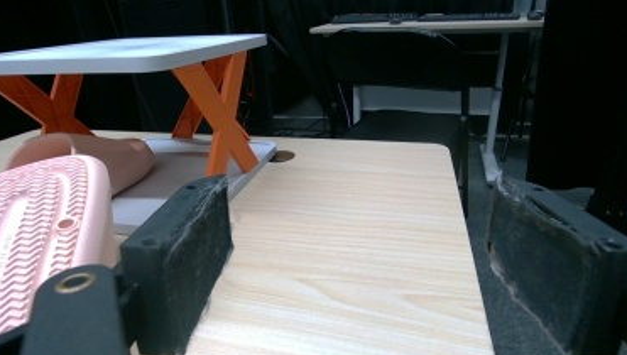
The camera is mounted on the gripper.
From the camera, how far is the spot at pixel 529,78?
77.6 inches
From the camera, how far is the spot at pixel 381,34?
40.1 inches
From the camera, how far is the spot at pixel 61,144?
15.4 inches
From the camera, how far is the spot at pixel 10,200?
9.8 inches
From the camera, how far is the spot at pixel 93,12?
62.9 inches
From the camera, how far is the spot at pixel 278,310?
10.9 inches
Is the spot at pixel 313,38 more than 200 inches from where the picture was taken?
no
